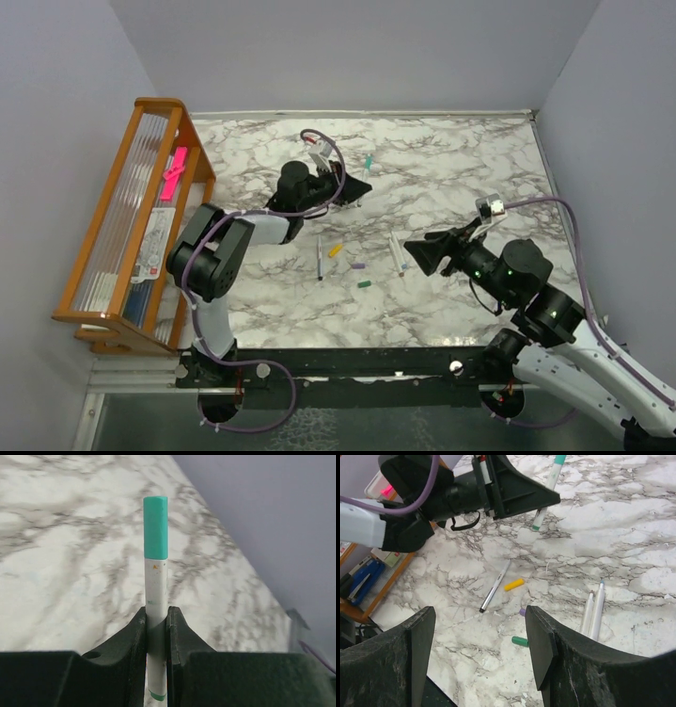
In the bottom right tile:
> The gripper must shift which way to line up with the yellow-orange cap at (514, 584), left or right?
Right
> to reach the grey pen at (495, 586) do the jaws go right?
Yes
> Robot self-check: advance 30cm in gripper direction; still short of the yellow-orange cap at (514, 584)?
No
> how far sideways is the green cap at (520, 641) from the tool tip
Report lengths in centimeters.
5.6cm to the right
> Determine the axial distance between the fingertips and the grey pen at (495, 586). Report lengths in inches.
8.3in
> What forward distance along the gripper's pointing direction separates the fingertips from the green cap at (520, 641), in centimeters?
9.0cm
